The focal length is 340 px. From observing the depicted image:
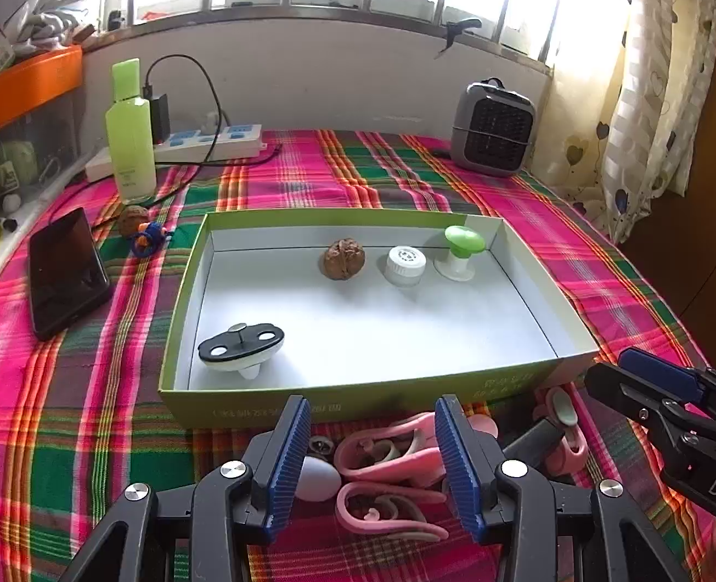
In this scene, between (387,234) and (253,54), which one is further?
(253,54)

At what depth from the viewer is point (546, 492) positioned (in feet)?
0.197

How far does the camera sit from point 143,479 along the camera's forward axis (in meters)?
0.120

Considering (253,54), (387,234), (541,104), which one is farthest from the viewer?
(541,104)

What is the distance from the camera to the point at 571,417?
14.8 centimetres

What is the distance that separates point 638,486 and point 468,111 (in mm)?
454

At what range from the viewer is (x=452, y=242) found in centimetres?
23.6

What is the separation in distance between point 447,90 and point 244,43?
39.0 cm

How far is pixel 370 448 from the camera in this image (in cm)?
13.3

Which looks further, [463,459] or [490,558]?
[490,558]

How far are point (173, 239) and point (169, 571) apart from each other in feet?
0.830

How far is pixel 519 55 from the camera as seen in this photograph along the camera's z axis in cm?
53.4

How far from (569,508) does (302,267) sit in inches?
8.49

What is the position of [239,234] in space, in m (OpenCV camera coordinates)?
(-0.087, -0.043, 0.237)

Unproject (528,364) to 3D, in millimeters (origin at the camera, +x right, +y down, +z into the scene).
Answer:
(87, 36, 154)

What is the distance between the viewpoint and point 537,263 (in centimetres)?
22.8

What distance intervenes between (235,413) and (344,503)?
0.061 m

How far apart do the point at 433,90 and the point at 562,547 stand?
697 millimetres

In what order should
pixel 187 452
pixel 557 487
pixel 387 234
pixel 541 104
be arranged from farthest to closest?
pixel 541 104 > pixel 387 234 > pixel 187 452 > pixel 557 487

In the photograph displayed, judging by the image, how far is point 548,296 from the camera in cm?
21.7

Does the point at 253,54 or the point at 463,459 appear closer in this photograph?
the point at 463,459

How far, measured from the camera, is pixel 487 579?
103mm

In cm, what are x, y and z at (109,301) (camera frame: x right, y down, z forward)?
(-18.1, 0.3, 19.7)
